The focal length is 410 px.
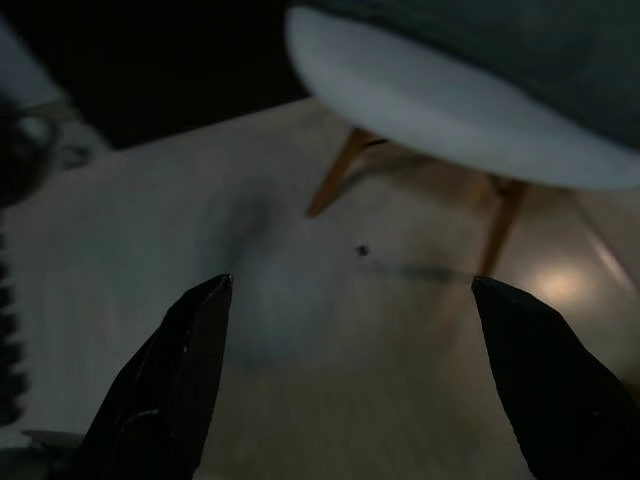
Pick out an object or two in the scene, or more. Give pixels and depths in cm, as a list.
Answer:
- floor (362, 250): 81.3 cm

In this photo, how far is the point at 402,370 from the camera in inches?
29.72

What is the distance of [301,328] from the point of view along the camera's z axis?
77.8 centimetres

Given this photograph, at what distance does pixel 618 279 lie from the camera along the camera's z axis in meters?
0.795

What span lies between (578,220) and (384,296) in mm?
442

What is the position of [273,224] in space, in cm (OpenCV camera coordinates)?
(-9.1, -1.6, 82.1)

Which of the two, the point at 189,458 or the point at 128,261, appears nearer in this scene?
the point at 189,458

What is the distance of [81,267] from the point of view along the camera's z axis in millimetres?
799

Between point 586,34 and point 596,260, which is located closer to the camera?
point 586,34

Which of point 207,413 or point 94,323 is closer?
point 207,413

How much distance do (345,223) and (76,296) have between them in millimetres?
546

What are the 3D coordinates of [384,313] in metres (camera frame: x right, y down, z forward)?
(0.128, 0.157, 0.780)

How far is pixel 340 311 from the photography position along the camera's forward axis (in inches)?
30.85

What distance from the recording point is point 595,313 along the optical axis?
77.1 cm

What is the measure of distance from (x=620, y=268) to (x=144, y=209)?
96.9 centimetres

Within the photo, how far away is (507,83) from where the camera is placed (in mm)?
293

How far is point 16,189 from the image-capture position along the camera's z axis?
843 mm

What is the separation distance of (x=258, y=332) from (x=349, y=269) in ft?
0.704
